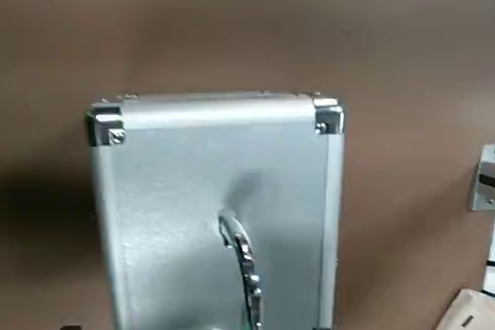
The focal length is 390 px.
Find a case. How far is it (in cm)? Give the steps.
Pixel: (217, 186)
Edges: (107, 269), (336, 239)
Size in the image = √((336 - 107)² + (269 - 239)²) = 231 px
Real size ≈ 15.0 cm
Depth = focal length · real size / size in the image = 390 · 15.0 / 231 = 25.3 cm
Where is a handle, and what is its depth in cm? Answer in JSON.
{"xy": [235, 236], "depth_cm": 22.7}
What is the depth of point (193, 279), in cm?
25.2
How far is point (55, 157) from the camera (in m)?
0.367
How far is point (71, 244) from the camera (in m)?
0.397
